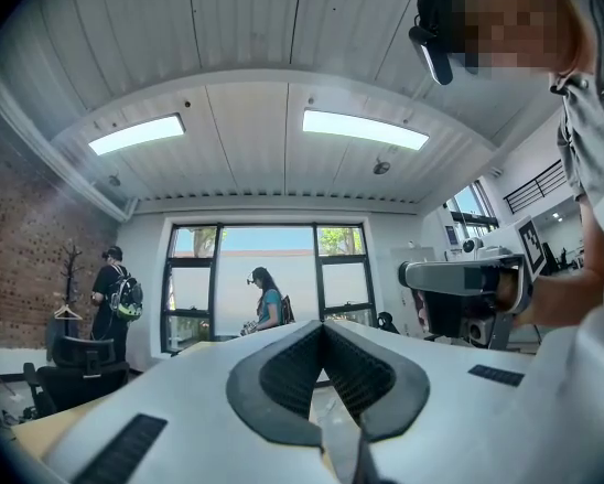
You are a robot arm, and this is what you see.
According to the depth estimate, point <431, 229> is 2.80 m from the camera.
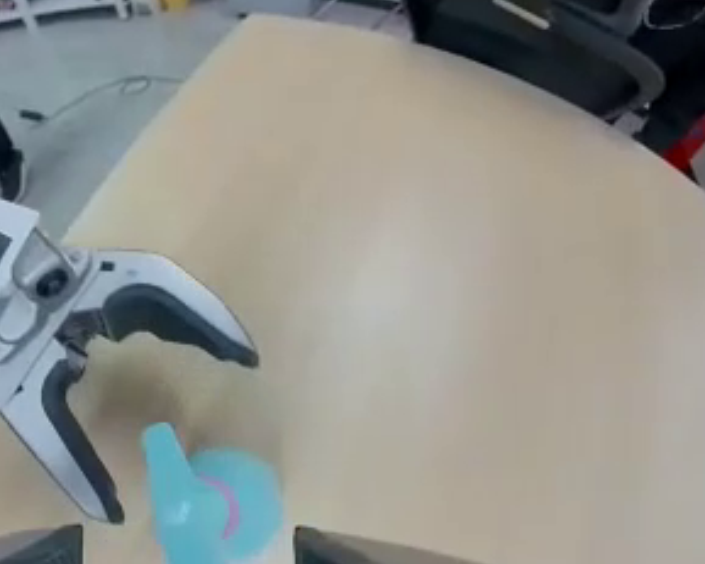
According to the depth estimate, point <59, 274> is 0.14 m from the camera.
